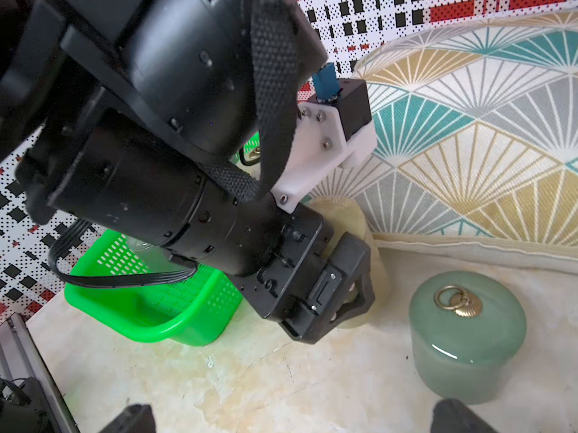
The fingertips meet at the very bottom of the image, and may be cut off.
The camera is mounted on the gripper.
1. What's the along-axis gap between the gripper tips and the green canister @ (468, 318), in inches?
4.8
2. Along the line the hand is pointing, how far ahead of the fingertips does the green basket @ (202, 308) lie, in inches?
8.0
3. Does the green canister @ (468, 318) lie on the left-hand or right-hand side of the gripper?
right
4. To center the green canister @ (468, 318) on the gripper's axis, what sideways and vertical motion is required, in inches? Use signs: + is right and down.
[5.3, 2.1]
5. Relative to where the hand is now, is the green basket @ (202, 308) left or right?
left
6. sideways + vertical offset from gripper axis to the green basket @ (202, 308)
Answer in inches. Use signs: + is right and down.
[-3.7, 4.2]
